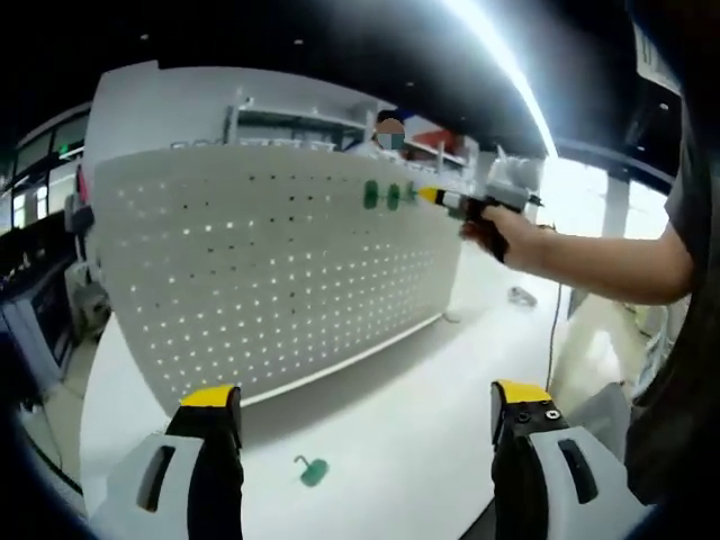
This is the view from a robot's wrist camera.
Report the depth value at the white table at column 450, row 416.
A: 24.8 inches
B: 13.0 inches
B: 13.0 inches
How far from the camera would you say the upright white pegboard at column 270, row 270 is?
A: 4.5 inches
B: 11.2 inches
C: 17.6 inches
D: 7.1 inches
B: 11.2 inches
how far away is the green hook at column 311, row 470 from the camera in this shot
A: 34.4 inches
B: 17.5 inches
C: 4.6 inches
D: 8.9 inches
D: 8.9 inches
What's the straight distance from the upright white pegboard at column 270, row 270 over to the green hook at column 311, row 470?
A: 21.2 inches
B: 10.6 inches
B: 10.6 inches
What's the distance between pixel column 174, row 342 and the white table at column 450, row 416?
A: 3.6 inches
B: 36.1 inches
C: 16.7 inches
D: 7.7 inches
C: 16.7 inches
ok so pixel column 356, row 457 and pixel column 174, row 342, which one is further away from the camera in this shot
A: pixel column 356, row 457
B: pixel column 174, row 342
A: pixel column 356, row 457
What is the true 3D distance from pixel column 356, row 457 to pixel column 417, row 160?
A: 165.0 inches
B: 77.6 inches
A: 165.0 inches
